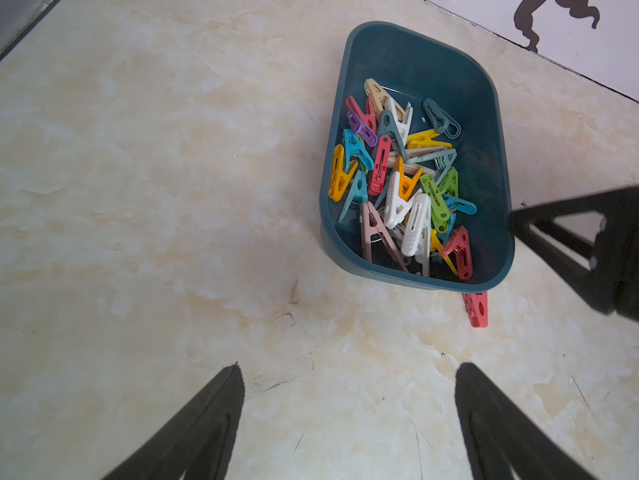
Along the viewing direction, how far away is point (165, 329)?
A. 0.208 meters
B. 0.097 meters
A

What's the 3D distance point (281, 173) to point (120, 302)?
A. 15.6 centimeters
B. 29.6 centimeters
A

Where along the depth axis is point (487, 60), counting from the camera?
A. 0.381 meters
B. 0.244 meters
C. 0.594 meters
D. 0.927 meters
A

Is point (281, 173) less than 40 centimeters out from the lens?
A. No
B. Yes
B

